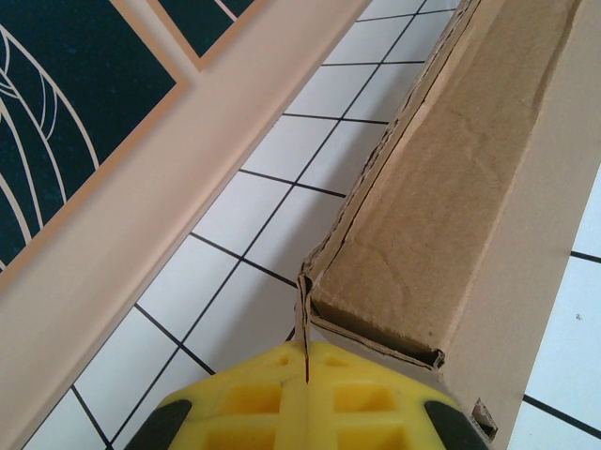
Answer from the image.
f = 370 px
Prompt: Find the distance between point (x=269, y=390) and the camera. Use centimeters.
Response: 7.1

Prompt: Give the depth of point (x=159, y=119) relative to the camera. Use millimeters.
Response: 422

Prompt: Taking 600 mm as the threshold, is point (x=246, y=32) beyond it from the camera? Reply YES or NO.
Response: NO

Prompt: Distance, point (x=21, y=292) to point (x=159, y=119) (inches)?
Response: 9.0

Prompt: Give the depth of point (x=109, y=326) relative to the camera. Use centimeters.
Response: 41.4

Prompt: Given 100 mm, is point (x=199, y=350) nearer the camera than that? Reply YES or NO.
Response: NO

